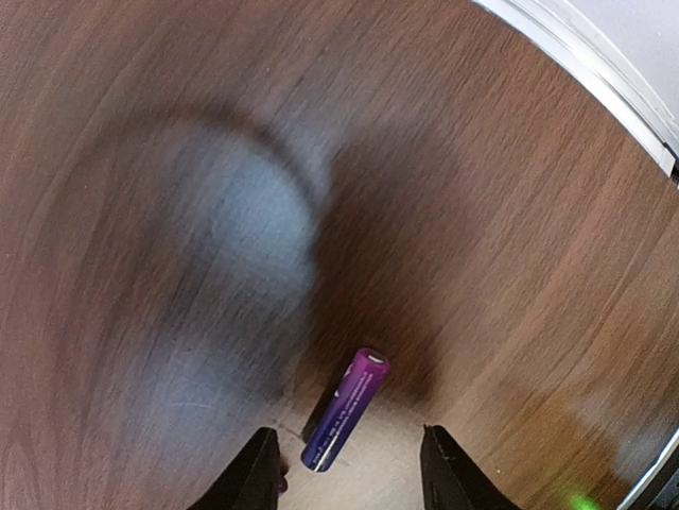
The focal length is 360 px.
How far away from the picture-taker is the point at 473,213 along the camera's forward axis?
0.324 ft

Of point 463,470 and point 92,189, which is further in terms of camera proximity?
point 92,189

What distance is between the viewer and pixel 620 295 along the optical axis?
0.337 ft

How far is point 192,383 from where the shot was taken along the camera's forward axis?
0.104 meters

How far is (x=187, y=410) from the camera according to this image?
10.6cm

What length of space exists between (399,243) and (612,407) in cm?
11.4

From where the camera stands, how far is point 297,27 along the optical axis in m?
0.092

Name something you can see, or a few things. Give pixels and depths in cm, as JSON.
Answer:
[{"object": "brown wood table", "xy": [509, 266], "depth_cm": 10.1}]

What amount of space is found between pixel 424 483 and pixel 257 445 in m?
0.047

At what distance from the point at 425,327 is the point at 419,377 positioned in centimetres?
1.6

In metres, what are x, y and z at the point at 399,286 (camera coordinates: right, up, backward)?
(0.015, -0.009, -0.101)

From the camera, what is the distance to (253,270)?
100 mm

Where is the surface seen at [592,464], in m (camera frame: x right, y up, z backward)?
(0.108, -0.092, -0.112)

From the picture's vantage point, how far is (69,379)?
10.4 cm

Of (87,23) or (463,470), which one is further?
(87,23)

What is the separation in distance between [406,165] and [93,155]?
9.9cm

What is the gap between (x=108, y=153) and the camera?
95 millimetres
